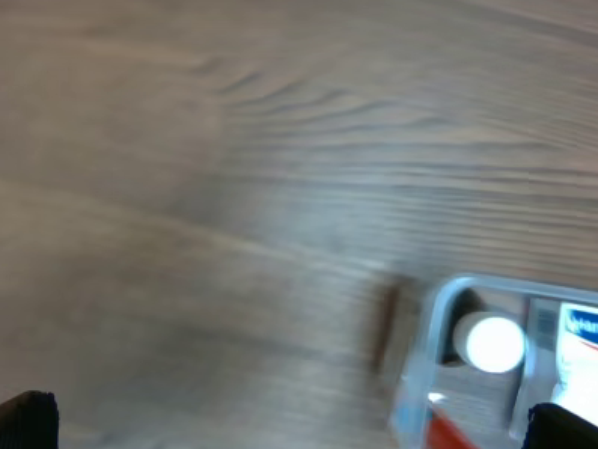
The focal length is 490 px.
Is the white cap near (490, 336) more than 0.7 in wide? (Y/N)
Y

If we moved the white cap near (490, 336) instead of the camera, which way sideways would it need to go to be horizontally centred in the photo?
left

